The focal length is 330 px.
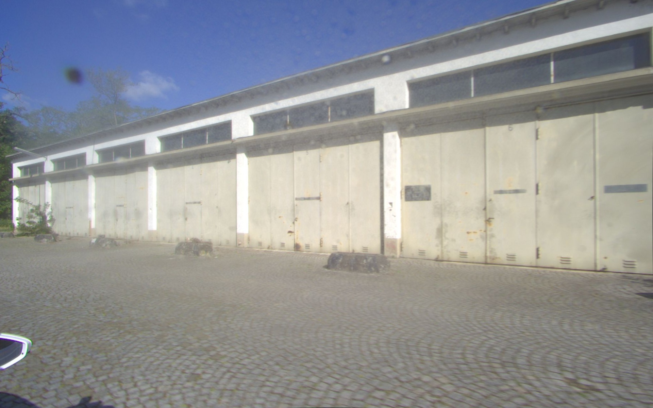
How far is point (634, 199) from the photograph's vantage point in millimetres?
6849

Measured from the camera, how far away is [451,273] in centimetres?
765

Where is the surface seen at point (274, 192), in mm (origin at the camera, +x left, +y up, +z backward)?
(1857, 609, -11965)

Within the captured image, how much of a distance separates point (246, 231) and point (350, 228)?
176 inches

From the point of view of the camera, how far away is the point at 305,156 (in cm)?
1120

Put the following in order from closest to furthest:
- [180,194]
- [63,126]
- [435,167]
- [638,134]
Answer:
[638,134] < [435,167] < [180,194] < [63,126]

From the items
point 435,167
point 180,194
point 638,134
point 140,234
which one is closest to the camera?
point 638,134

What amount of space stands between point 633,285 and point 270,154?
10.2 meters

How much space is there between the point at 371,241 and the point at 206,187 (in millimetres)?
7718

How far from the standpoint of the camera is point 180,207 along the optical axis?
48.8 ft

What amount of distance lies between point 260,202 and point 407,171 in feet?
18.4

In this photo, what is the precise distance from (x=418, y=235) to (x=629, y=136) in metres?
4.89

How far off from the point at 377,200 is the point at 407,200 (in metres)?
0.90

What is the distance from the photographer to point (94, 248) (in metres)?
13.4

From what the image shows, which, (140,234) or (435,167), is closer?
(435,167)

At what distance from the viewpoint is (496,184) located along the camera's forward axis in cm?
819

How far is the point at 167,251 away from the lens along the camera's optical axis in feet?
39.4

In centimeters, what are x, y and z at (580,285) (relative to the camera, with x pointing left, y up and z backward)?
(-486, -139, -641)

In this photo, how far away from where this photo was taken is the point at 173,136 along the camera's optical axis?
15.3 m

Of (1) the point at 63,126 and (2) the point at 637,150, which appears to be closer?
(2) the point at 637,150

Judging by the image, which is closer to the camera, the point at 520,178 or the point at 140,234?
the point at 520,178

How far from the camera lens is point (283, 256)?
10.7 m

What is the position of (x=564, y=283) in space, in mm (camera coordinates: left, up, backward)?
(-4667, -1389, -6567)
